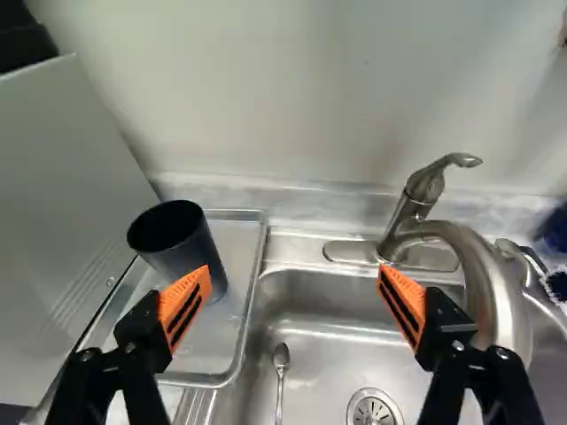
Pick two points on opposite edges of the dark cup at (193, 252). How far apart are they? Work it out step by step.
Physical span: about 16.4 cm
Edge pixels: (147, 210), (227, 283)
Span in pixels = sqrt((227 - 147)^2 + (283 - 210)^2) = 108 px
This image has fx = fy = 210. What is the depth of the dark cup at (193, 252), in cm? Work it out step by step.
Depth = focal length * physical span / span in pixels = 210 * 16.4 / 108 = 31.9 cm
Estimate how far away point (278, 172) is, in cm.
43.9
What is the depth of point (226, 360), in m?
0.289
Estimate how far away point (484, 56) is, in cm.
27.0
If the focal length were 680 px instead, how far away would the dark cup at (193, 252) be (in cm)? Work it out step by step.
Depth = focal length * physical span / span in pixels = 680 * 16.4 / 108 = 103.3 cm
